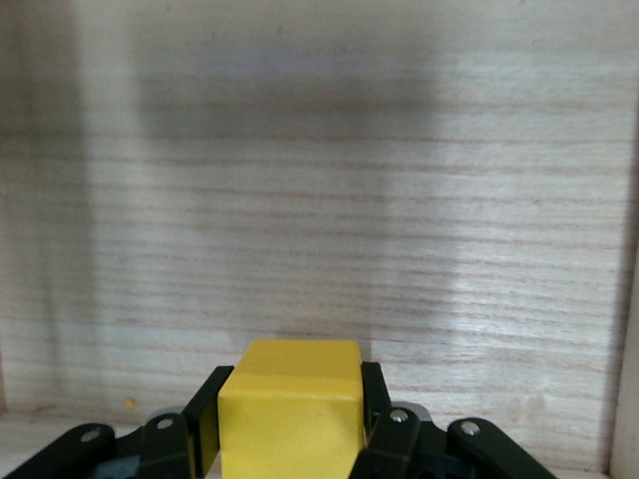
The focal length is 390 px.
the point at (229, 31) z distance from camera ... 167mm
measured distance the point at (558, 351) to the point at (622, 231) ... 57mm
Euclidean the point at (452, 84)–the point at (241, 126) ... 92mm
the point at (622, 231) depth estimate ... 157mm
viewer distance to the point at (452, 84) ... 159mm
